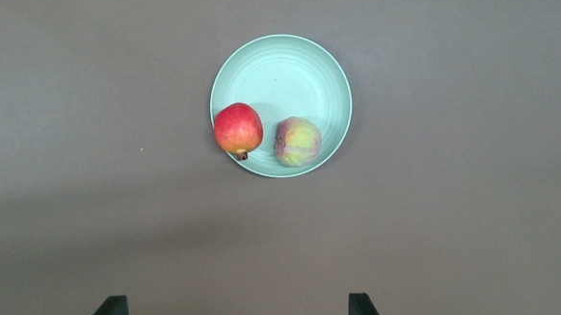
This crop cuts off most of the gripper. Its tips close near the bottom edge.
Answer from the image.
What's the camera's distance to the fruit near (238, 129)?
The fruit near (238, 129) lies at roughly 0.547 metres from the camera.
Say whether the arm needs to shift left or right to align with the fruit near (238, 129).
The fruit near (238, 129) lies to the gripper's left.
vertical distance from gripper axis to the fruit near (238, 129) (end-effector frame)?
The up/down offset of the fruit near (238, 129) from the tool axis, in the end effector's frame, is 0.067 metres up.
